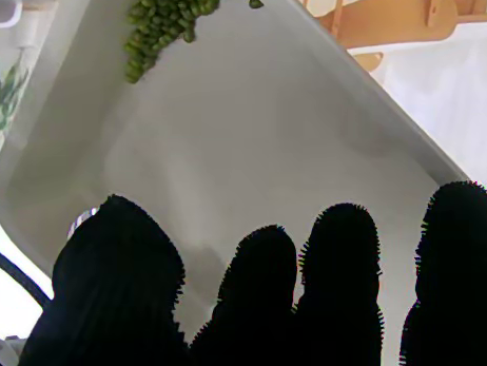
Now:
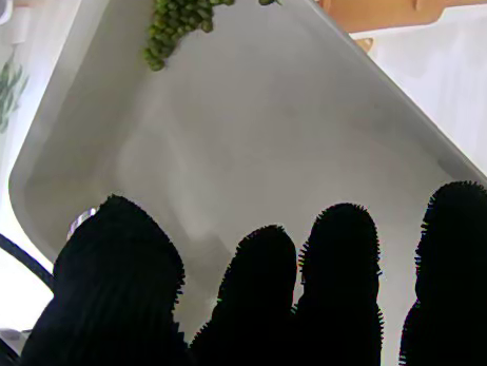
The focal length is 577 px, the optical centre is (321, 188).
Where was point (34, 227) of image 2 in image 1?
[19, 233]
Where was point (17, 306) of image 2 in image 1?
[12, 312]
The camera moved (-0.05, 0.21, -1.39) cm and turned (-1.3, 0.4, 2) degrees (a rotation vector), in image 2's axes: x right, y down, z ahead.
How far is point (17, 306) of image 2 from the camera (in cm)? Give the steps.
Same point in image 1: (12, 312)
Lens distortion: small
With the camera's turn undone = (12, 312) rotated by (1.3, -0.4, -2) degrees = (13, 310)
Disparity in x = 13 - 17 = -4 px, too small to triangulate
Depth by eye ~ 88.5 cm
